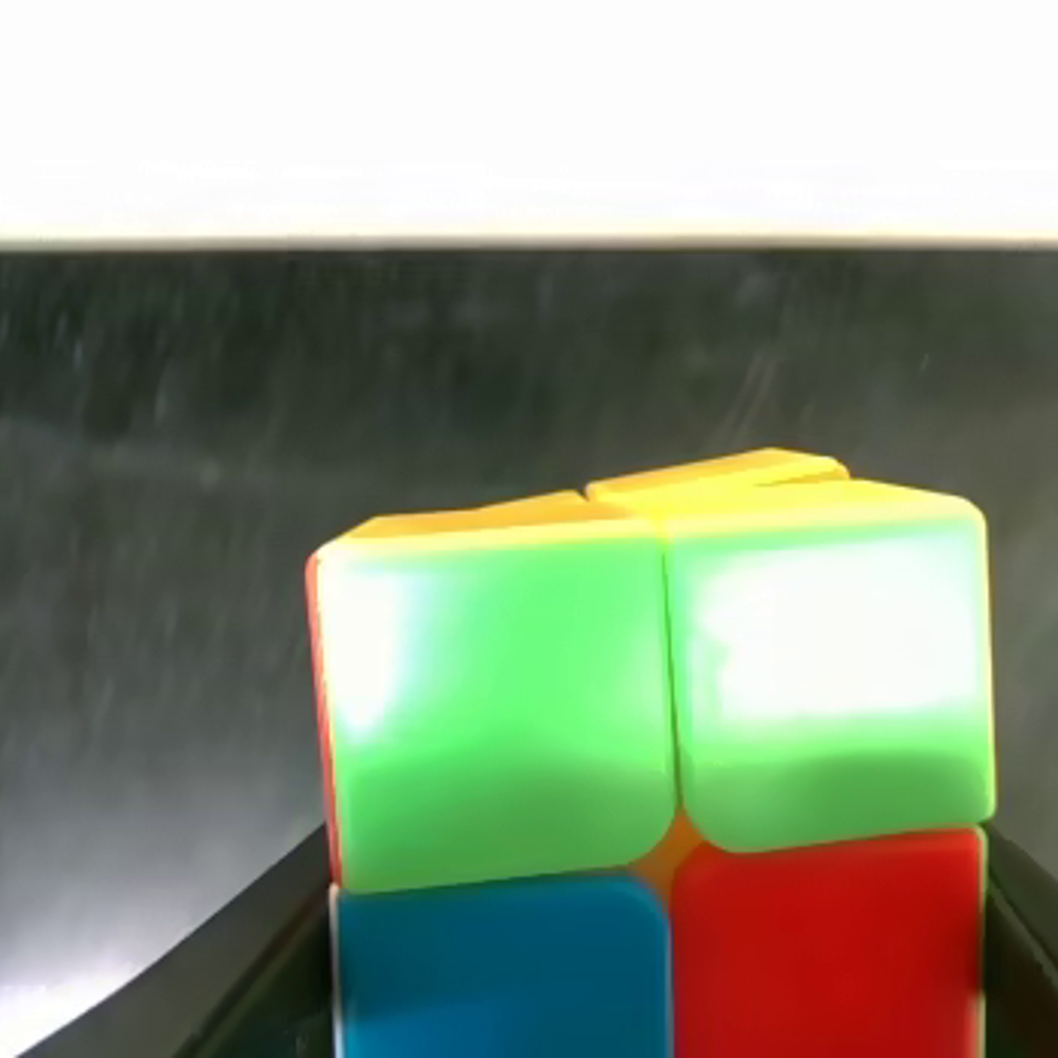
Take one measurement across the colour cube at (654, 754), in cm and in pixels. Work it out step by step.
True size ≈ 5.3 cm
Edge pixels: (324, 754), (993, 754)
Apparent size = 993 - 324 = 669 px
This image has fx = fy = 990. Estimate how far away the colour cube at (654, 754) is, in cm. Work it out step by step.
Distance from the camera = focal length × true size / apparent size = 990 × 5.3 / 669 = 7.8 cm
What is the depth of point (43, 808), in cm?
21.5
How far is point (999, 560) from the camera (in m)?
0.283
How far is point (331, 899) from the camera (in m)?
0.076
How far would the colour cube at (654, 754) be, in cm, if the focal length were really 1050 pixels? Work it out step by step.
Distance from the camera = focal length × true size / apparent size = 1050 × 5.3 / 669 = 8.3 cm
